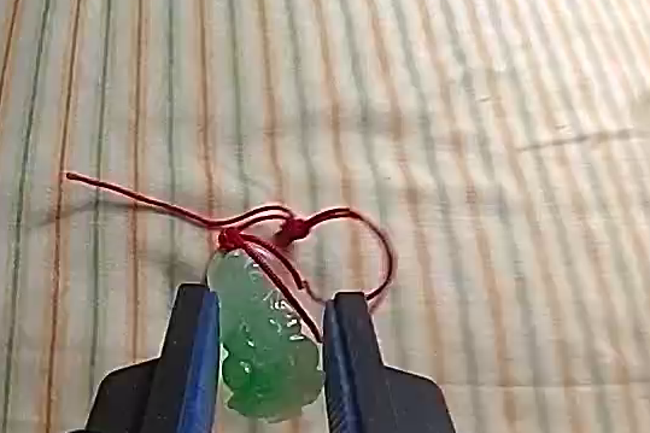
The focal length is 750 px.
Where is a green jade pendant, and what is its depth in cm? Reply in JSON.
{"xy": [273, 366], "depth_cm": 11.8}
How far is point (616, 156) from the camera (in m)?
0.226
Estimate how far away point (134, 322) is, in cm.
16.2
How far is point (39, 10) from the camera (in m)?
0.206
